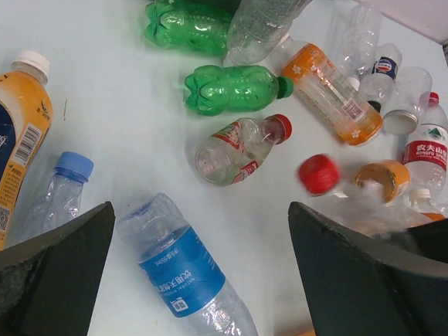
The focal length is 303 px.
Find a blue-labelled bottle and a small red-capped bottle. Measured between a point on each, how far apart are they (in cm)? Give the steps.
Blue-labelled bottle: at (181, 268), depth: about 27.2 cm
Small red-capped bottle: at (241, 147), depth: about 35.5 cm
Difference in the image plane: about 13.3 cm
Depth difference = 35.5 - 27.2 = 8.3 cm
Distance = sqrt(difference in the image plane^2 + depth difference^2) = sqrt(13.3^2 + 8.3^2) = 15.7 cm
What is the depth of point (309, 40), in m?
0.55
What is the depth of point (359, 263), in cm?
8.2
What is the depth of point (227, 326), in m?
0.29
